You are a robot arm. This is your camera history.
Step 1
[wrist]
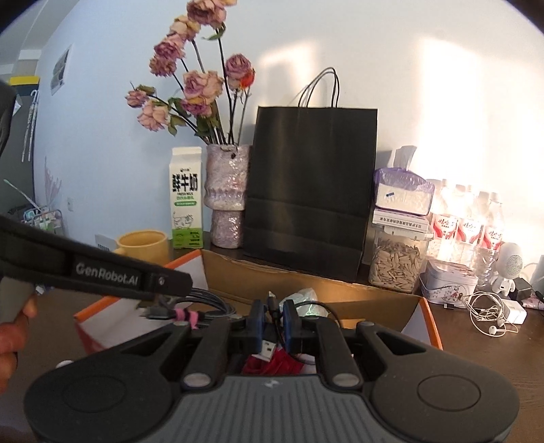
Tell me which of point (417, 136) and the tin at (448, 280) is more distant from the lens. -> Point (417, 136).
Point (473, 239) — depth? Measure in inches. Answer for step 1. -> 16.0 inches.
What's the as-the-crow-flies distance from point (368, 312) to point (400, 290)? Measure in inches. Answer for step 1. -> 7.0 inches.
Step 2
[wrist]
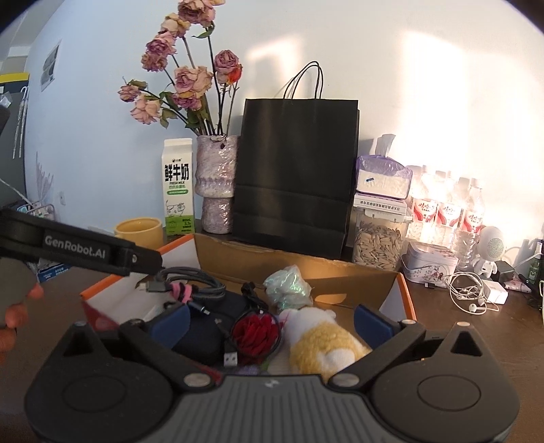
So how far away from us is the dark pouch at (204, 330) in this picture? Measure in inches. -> 9.1 inches.
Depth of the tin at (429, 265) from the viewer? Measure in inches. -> 16.6 inches.
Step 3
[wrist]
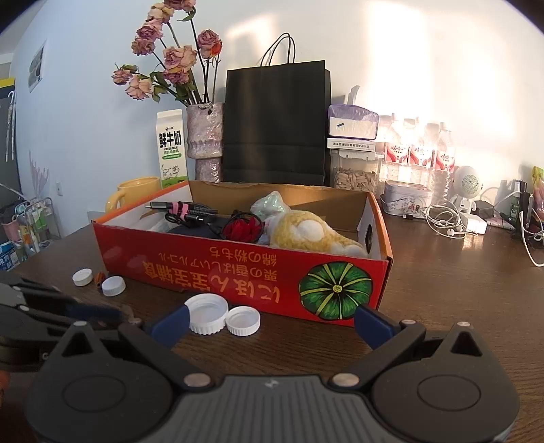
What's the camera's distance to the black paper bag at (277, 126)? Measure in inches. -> 21.0 inches.
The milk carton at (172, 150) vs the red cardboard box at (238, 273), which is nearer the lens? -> The red cardboard box.
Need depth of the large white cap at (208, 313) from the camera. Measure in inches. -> 8.1 inches.
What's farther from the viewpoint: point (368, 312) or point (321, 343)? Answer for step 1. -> Point (368, 312).
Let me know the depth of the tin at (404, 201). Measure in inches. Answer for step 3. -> 18.7 inches.
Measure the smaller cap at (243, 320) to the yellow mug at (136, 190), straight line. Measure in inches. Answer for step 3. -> 14.4 inches.
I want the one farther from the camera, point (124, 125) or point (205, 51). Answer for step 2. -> Point (124, 125).
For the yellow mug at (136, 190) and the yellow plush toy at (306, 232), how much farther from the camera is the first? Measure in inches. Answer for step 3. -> 8.1 inches.
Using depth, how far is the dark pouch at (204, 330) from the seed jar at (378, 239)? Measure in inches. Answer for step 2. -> 14.6 inches.
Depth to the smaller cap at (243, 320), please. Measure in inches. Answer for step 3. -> 8.2 inches.
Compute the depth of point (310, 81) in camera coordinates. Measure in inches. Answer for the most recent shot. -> 18.1 inches.
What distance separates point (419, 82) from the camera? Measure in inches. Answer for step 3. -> 17.9 inches.
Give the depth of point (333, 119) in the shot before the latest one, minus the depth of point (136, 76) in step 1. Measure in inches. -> -11.6 inches.
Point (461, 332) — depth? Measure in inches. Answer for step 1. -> 12.1 inches.
